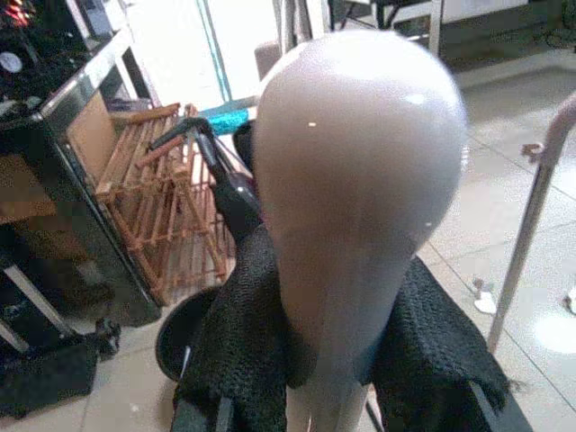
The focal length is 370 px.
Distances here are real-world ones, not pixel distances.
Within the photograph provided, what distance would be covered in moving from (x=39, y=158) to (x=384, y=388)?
936 millimetres

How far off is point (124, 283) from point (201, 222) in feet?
0.915

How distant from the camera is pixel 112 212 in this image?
94.7 cm

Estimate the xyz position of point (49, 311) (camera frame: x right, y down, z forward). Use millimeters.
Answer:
(-632, 249, 961)

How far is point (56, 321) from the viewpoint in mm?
985

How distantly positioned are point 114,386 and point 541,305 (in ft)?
3.777

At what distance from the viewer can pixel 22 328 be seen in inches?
39.60

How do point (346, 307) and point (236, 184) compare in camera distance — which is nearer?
point (346, 307)

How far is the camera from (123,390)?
968 mm

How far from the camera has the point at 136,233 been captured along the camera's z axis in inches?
42.48

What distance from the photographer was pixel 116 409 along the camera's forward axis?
3.049 ft

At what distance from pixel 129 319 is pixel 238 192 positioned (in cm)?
51.8

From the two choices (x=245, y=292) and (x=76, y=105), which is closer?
(x=245, y=292)

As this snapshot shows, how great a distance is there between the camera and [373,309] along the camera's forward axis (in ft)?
0.189

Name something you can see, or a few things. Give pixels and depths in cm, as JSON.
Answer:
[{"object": "wooden rack", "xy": [148, 202], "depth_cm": 118.9}]

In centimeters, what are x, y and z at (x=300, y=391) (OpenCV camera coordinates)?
(0.2, 3.7, 7.8)

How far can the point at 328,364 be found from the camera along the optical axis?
6.6 cm

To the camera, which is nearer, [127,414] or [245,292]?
[245,292]
